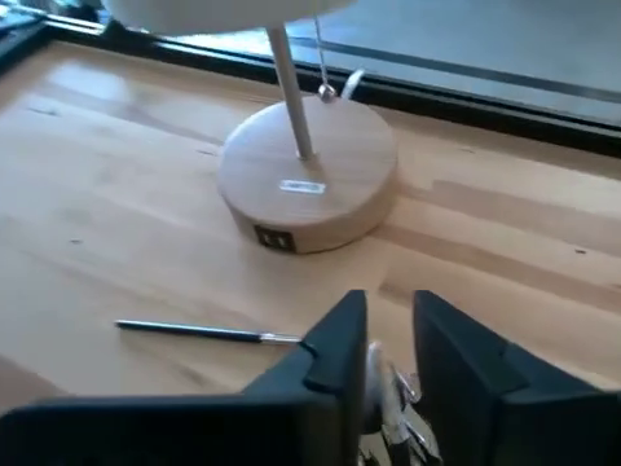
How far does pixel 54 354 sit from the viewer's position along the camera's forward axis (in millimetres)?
299

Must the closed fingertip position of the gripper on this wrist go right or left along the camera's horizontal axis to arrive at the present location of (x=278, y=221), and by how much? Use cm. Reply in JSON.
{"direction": "left", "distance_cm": 4.3}

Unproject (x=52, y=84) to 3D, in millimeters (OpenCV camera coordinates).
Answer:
(-292, -169, 510)

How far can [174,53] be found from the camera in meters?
0.50

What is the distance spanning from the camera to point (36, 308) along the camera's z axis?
1.064ft

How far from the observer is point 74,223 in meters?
0.37

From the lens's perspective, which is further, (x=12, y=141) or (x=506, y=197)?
(x=12, y=141)

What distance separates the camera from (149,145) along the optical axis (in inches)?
16.36

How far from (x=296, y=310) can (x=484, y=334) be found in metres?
0.21

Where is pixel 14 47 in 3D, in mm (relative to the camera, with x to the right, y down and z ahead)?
(-356, -225, 547)

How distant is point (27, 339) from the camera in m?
0.31

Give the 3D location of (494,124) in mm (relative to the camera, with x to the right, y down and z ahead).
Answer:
(159, -93, 347)

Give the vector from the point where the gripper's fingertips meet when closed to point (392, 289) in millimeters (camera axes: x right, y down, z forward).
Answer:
(34, 19, 173)

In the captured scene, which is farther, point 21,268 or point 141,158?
point 141,158

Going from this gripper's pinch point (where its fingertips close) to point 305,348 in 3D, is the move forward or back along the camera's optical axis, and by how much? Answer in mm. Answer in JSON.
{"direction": "back", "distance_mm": 35}

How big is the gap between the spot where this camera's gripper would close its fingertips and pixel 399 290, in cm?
17.6

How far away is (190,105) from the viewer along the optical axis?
445mm

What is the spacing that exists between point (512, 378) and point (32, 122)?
0.54 m

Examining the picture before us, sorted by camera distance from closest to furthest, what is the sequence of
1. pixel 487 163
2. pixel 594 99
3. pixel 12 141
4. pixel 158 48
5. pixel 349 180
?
pixel 349 180, pixel 487 163, pixel 12 141, pixel 158 48, pixel 594 99

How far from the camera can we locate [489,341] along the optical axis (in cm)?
7.3

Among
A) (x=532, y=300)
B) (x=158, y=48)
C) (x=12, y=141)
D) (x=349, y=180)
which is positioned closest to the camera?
(x=532, y=300)

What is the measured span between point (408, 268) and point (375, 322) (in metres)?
0.05

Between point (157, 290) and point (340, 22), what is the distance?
7.436ft

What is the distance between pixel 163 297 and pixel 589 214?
313mm

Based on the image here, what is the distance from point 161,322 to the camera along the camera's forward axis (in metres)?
0.29

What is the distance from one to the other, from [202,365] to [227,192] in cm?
12.0
